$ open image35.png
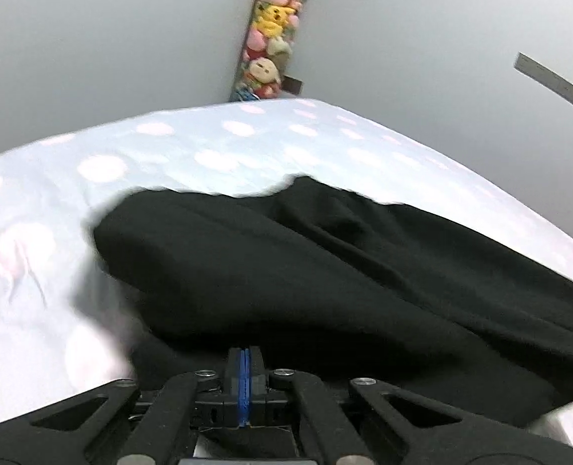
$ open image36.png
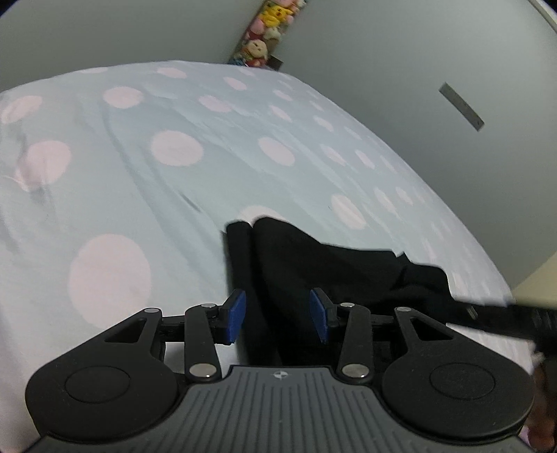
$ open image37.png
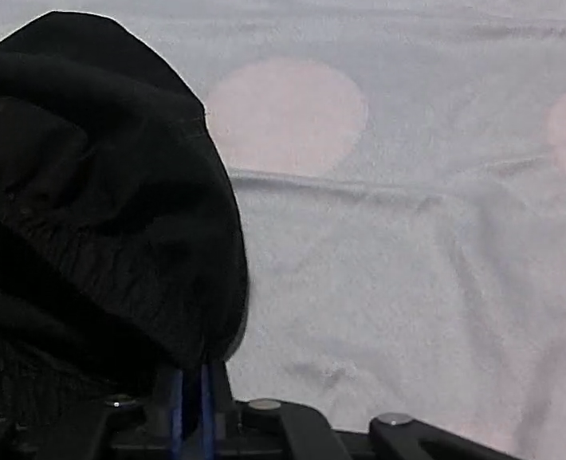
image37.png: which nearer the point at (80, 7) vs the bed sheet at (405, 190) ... the bed sheet at (405, 190)
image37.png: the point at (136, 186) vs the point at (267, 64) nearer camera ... the point at (136, 186)
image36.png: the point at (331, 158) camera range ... 497 millimetres
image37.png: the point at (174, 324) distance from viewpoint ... 146 millimetres
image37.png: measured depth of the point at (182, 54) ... 273 millimetres
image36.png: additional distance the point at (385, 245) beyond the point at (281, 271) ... 181 millimetres
